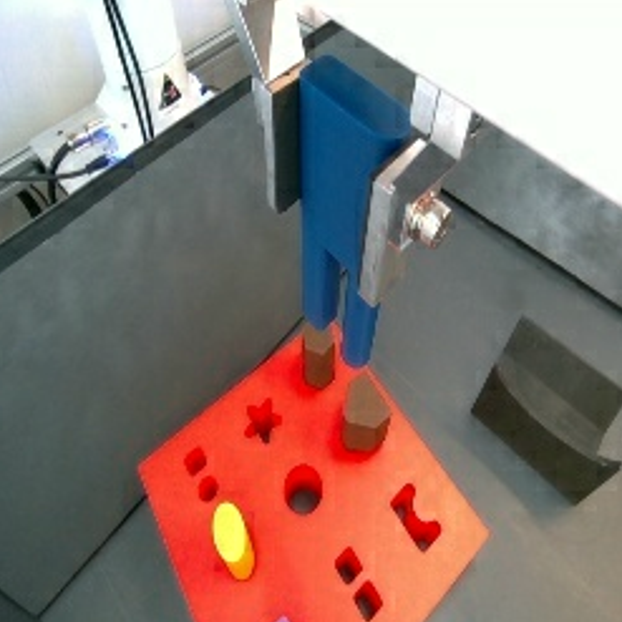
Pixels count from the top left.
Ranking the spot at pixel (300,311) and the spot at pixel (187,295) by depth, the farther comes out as the spot at pixel (300,311).
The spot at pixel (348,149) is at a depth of 12.3 cm.
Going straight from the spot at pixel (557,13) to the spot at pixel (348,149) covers 6.7 cm.
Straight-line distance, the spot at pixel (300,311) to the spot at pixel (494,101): 43.3 cm.
